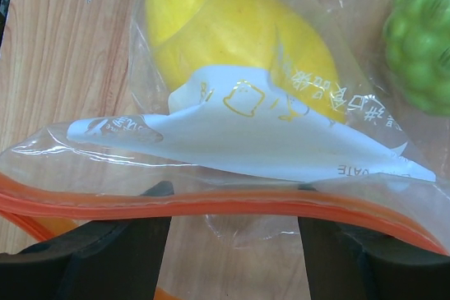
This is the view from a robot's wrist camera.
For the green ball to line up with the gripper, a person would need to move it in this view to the left.
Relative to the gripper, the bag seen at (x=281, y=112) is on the right.
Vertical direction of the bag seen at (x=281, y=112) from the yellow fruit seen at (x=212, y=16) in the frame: down
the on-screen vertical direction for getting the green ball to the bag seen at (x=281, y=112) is down
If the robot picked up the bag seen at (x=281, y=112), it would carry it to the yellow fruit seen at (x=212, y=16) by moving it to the left in the frame.
